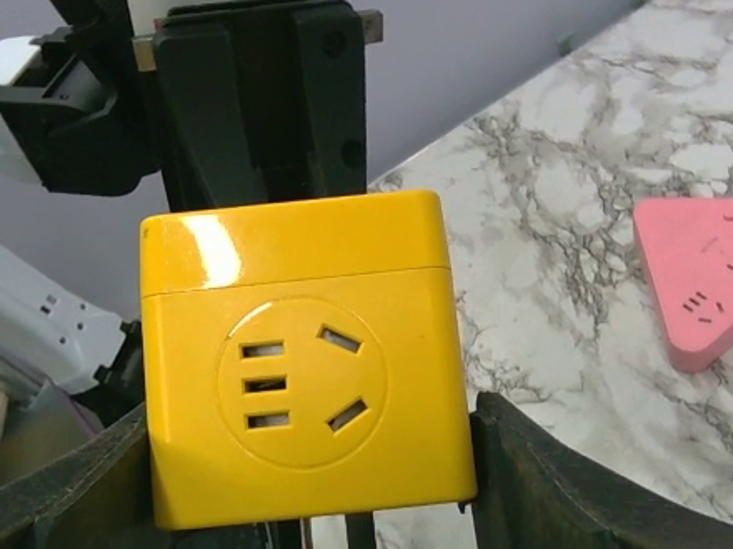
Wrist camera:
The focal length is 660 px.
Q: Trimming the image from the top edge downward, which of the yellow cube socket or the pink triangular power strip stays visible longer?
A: the yellow cube socket
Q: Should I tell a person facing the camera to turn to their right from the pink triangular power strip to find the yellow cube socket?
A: yes
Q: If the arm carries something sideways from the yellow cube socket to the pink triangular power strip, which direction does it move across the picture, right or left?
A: right
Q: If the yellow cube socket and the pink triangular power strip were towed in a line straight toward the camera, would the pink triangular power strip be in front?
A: no
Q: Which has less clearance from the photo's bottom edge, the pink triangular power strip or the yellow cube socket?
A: the yellow cube socket
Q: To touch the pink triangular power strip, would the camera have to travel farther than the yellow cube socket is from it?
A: yes
